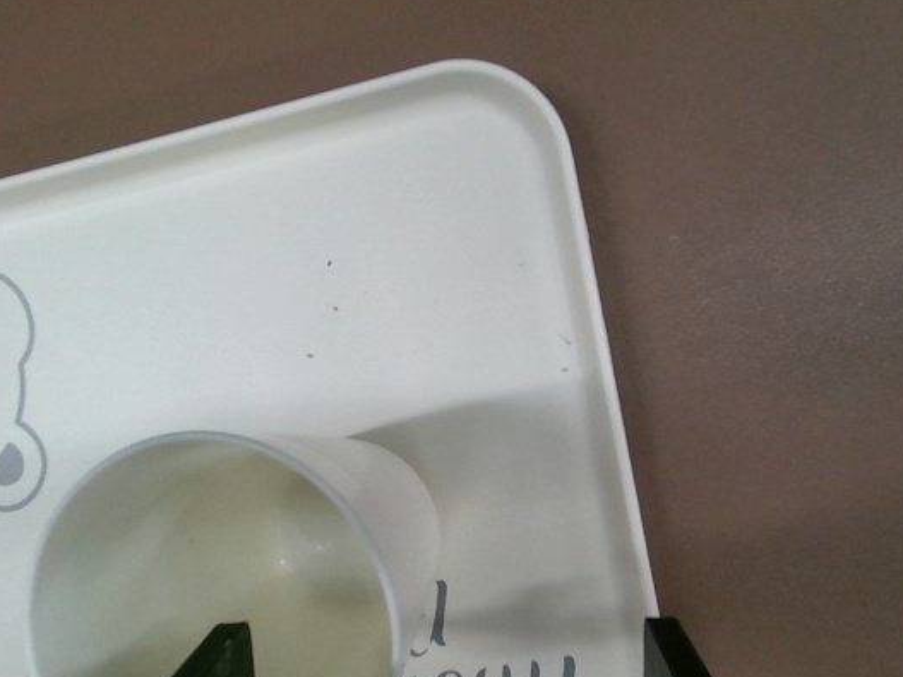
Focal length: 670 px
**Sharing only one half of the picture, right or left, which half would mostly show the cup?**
Left

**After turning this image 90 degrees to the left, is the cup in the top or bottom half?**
Bottom

